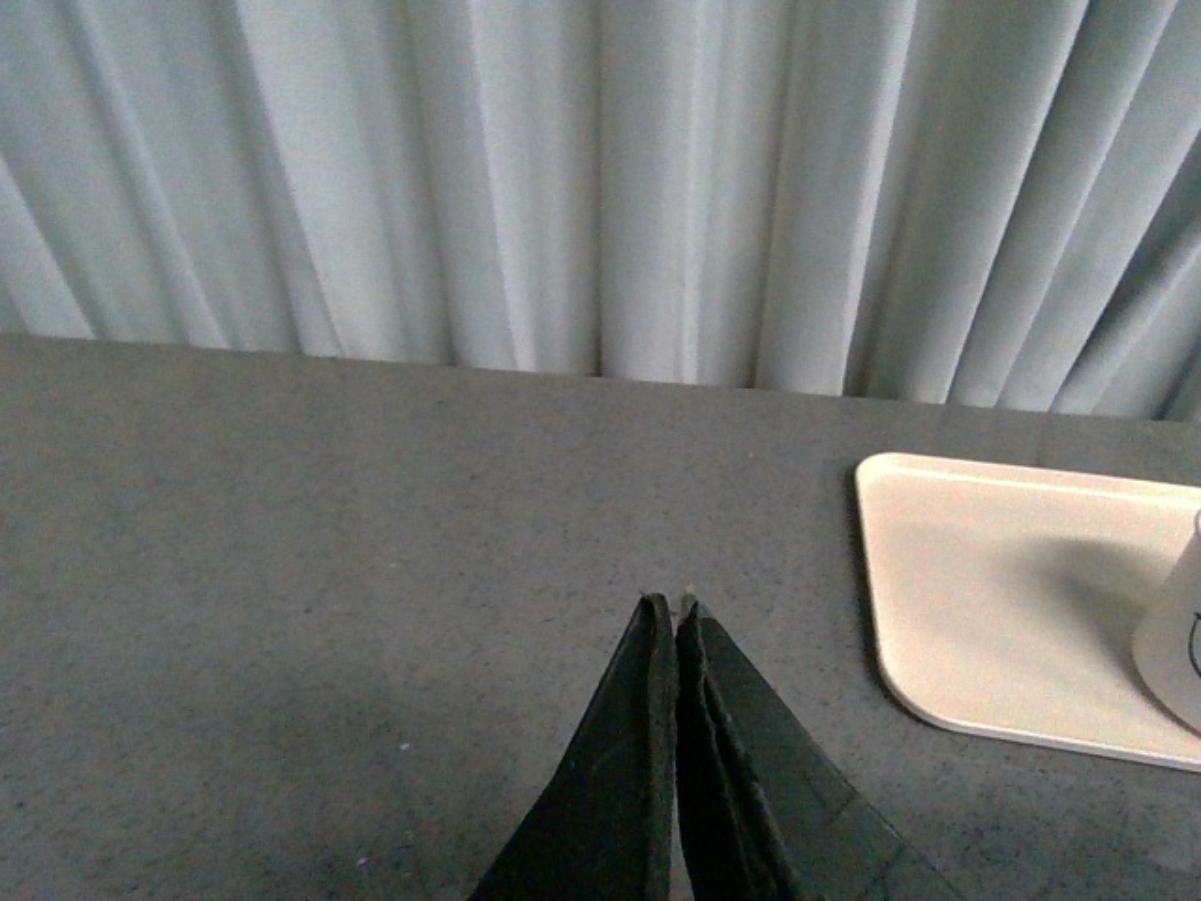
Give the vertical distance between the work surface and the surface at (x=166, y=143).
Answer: 0.186 metres.
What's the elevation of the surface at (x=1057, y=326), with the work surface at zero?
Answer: 0.081 metres.
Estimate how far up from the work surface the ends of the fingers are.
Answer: 0.213 metres.
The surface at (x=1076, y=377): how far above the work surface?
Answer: 0.035 metres.
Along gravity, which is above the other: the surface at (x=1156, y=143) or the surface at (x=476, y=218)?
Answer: The surface at (x=1156, y=143).
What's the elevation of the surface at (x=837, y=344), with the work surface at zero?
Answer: 0.051 metres.
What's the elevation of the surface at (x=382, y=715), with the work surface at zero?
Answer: 0.000 metres.
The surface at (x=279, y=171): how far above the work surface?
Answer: 0.172 metres.
